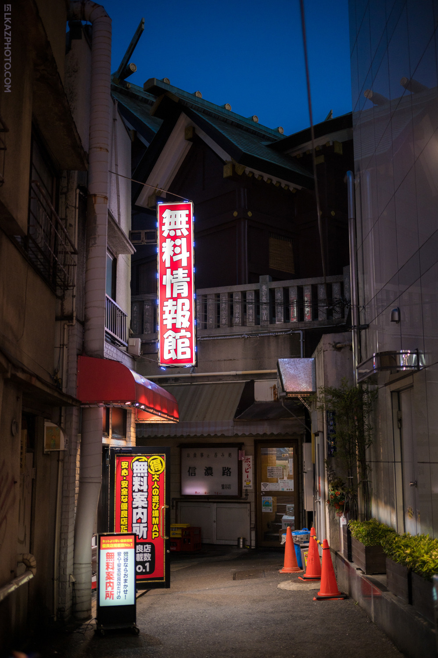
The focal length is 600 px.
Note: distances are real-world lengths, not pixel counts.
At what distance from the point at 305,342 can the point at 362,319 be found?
6.07 metres

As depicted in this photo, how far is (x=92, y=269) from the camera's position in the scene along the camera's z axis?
430 inches

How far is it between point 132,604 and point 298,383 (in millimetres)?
6962

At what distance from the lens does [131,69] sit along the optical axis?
24562 mm

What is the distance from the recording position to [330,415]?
1256 centimetres

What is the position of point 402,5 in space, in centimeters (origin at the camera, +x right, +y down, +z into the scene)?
(266, -469, 868)

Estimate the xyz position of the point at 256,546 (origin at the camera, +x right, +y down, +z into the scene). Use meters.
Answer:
(1.13, 6.61, 18.20)

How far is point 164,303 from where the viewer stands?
13.5 meters

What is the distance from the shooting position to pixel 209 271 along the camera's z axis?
20.5m

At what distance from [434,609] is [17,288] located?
234 inches

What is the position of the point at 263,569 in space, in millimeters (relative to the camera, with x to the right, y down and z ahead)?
(1059, 5713, 14234)

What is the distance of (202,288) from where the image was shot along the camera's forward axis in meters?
19.6

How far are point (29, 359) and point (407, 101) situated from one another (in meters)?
6.49

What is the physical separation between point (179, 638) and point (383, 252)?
266 inches

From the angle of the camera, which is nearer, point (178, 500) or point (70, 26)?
point (70, 26)

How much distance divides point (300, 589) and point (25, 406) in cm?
642

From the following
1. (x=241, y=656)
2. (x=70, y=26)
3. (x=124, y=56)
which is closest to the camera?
(x=241, y=656)

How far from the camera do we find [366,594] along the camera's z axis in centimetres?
887

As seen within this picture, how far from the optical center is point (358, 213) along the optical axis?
481 inches

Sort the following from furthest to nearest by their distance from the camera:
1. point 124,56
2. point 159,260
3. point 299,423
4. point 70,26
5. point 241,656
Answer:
point 124,56 > point 299,423 > point 159,260 > point 70,26 > point 241,656

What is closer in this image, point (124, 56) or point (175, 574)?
point (175, 574)

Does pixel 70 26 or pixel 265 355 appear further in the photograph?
pixel 265 355

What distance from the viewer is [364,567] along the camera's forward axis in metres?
9.10
